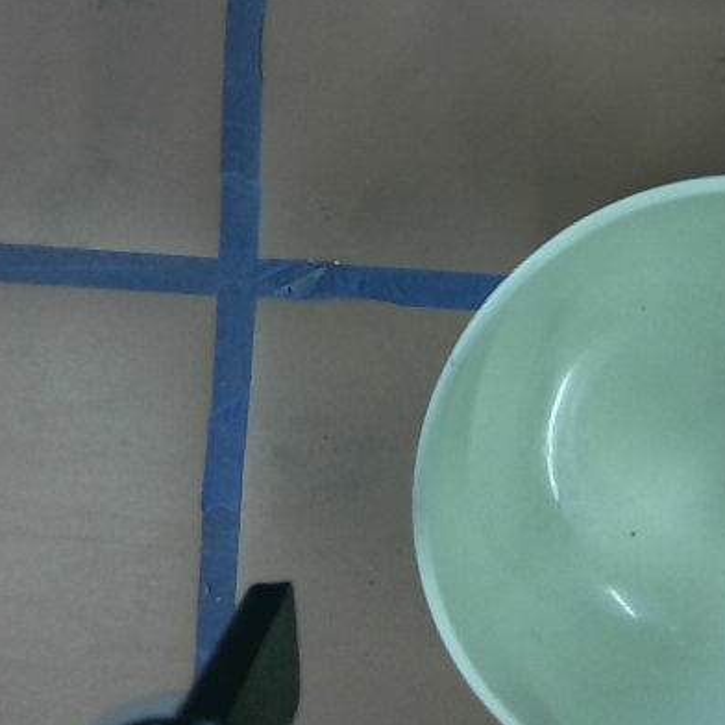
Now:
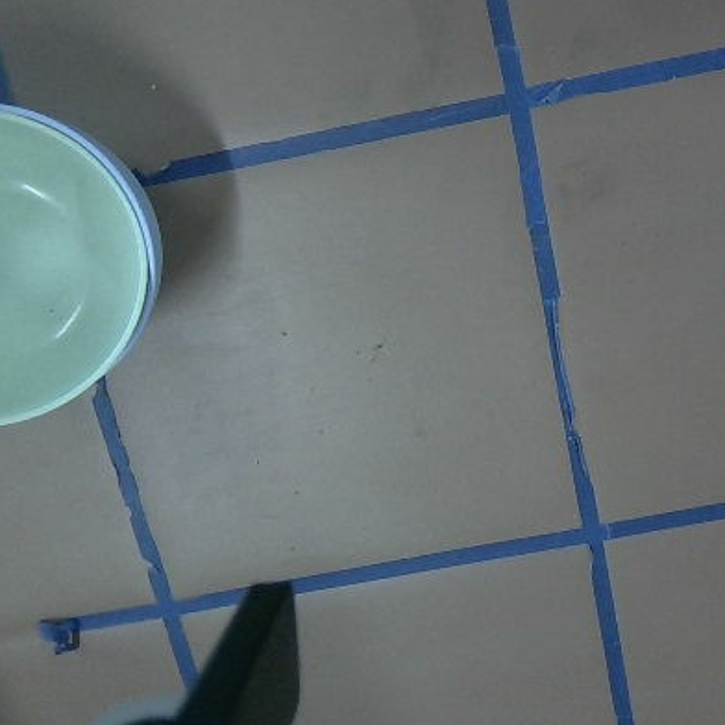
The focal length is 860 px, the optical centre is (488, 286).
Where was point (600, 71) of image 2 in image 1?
[397, 265]
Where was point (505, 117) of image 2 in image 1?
[208, 300]
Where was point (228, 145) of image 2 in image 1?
out of view
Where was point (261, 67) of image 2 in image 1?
out of view
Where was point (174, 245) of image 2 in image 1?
out of view
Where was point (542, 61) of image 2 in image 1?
[299, 222]
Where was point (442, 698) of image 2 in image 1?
out of view
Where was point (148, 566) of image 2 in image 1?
out of view
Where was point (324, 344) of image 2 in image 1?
out of view
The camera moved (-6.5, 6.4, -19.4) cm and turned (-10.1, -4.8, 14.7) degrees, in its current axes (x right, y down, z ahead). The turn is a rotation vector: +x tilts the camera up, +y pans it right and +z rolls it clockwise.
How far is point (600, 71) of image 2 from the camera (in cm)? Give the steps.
In image 1: (397, 265)
Lens distortion: small
Without the rotation = (397, 265) rotated by (10.1, 4.8, -14.7) degrees = (446, 128)
Disparity in x = 446 - 600 = -154 px
Pixels from centre = 446 - 488 = -42 px
Depth = (focal length * move right - pixels from centre * move ahead) / disparity = (860 * (-6.5) - (-42) * (-19.4)) / (-154) = (-5590 - 814.8) / (-154) = -6404.8 / (-154) = 41.6 cm
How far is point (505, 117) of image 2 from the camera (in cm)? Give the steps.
In image 1: (208, 300)
Lens distortion: small
Without the rotation = (208, 300) rotated by (10.1, 4.8, -14.7) degrees = (277, 211)
Disparity in x = 277 - 505 = -228 px
Pixels from centre = 277 - 488 = -211 px
Depth = (focal length * move right - pixels from centre * move ahead) / disparity = (860 * (-6.5) - (-211) * (-19.4)) / (-228) = (-5590 - 4093.4) / (-228) = -9683.4 / (-228) = 42.5 cm
